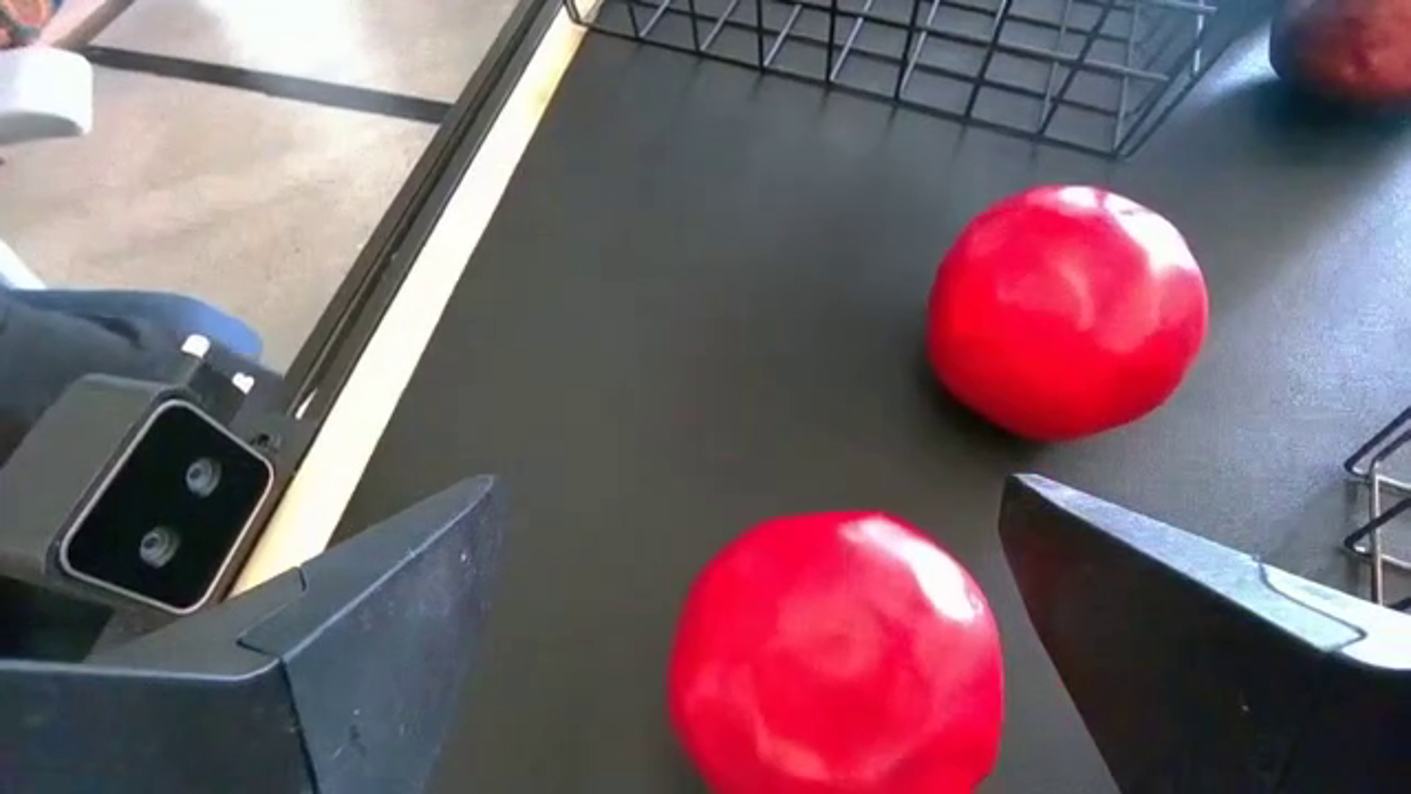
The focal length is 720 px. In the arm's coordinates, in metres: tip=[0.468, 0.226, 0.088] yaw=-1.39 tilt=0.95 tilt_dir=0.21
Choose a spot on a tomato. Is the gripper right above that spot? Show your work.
Tomato: at (838, 649)
Where the gripper would land: (768, 597)
Error right in the picture ≈ 0.012 m
Error up in the picture ≈ -0.010 m
Picture right, in the arm's axes = (cos(yaw), sin(yaw)) = (cos(-1.39), sin(-1.39)) = (0.180, -0.984)
Picture up, in the arm's axes = (-sin(yaw), cos(yaw)) = (0.984, 0.180)
Move = error right × picture right + error up × picture up = 0.012 × (0.180, -0.984) + (-0.010) × (0.984, 0.180) = (-0.008, -0.014) m
Target = tip + move = (0.468, 0.226) + (-0.008, -0.014) = (0.460, 0.212) m
Distance to move = √((-0.008)² + (-0.014)²) = 0.016 m
Lined up (within 0.02 m)? 0.016 < 0.02, so yes
